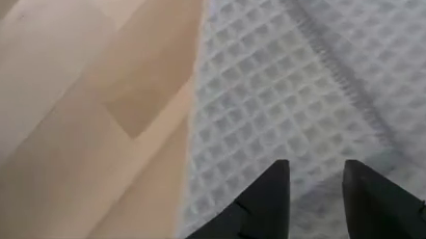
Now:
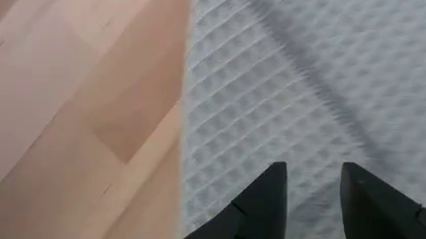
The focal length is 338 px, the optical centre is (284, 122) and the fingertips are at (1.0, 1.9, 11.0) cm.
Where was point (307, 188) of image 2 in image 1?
[317, 176]
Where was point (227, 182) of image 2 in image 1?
[232, 164]
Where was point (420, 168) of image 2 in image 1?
out of view
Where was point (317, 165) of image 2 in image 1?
[329, 152]
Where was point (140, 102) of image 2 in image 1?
[155, 75]
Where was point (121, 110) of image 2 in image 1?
[134, 83]
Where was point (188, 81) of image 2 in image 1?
[201, 56]
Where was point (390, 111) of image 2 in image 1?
[414, 98]
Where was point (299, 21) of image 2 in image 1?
out of view
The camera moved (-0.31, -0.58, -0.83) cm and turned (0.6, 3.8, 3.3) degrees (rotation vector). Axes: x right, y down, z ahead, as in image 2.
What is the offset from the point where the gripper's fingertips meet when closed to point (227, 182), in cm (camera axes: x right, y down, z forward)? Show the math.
In image 1: (232, 164)
Lens distortion: small, but there's too little parallax to triangulate reliably
Estimated depth ~ 13.8 cm
Right of the camera = (x - centre x) * depth / focal length = (227 - 284) * 13.8 / 338 = -2.3 cm
Down from the camera = (y - centre y) * depth / focal length = (182 - 122) * 13.8 / 338 = 2.4 cm
From the fingertips = (right, down, depth) - fingertips = (-2.3, 2.4, 13.8) - (1.0, 1.9, 11.0) = (-3.3, 0.5, 2.8) cm
Is that point where the fingertips would close? no
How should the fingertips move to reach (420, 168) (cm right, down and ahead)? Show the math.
In image 1: out of view, so can't triangulate
Estimated depth ~ 12.6 cm
Right of the camera = (x - centre x) * depth / focal length = (420 - 284) * 12.6 / 338 = 5.1 cm
Down from the camera = (y - centre y) * depth / focal length = (168 - 122) * 12.6 / 338 = 1.7 cm
From the fingertips = (right, down, depth) - fingertips = (5.1, 1.7, 12.6) - (1.0, 1.9, 11.0) = (4.1, -0.2, 1.6) cm
Is that point where the fingertips would close? no
